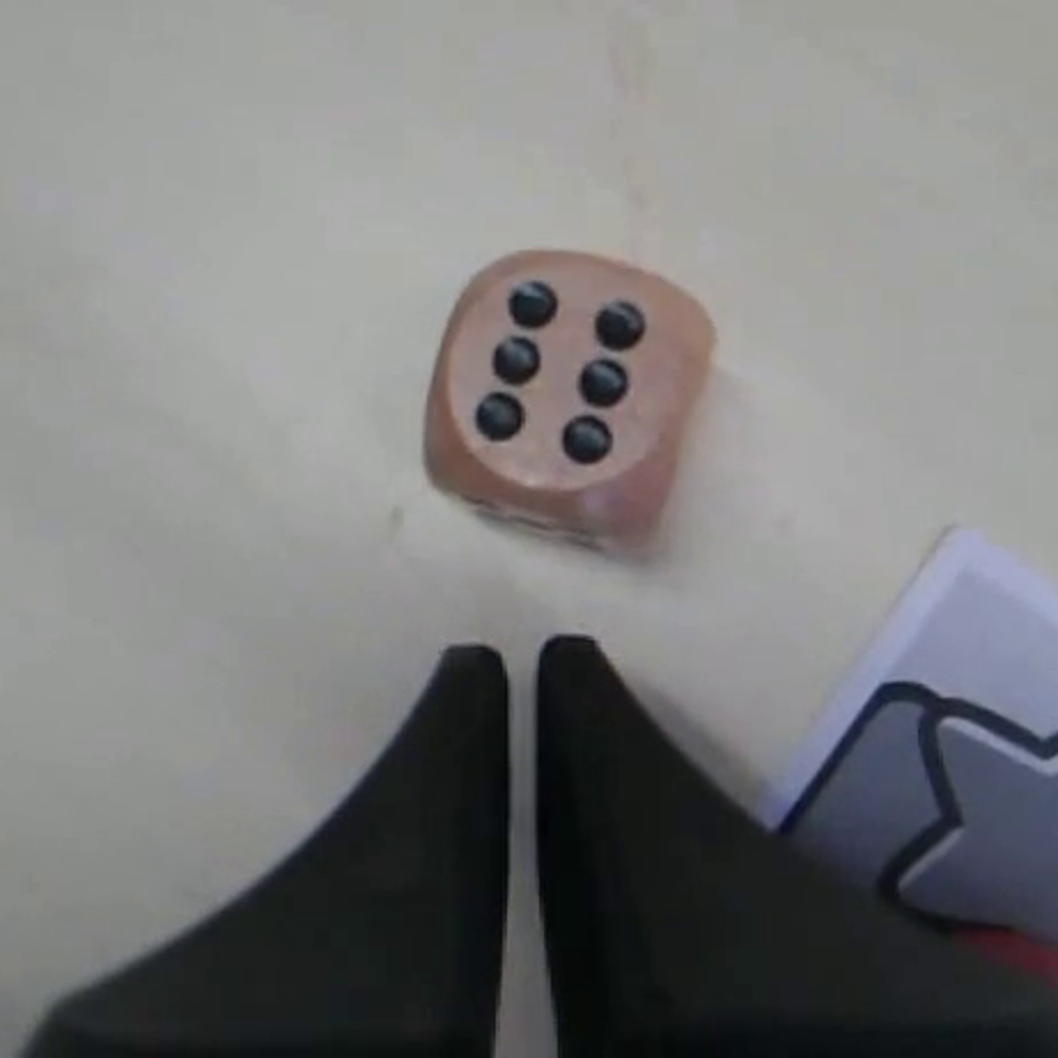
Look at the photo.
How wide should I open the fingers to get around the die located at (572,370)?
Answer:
Close to 2.8 cm.
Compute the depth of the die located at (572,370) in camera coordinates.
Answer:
The die located at (572,370) sits about 12.3 cm away.
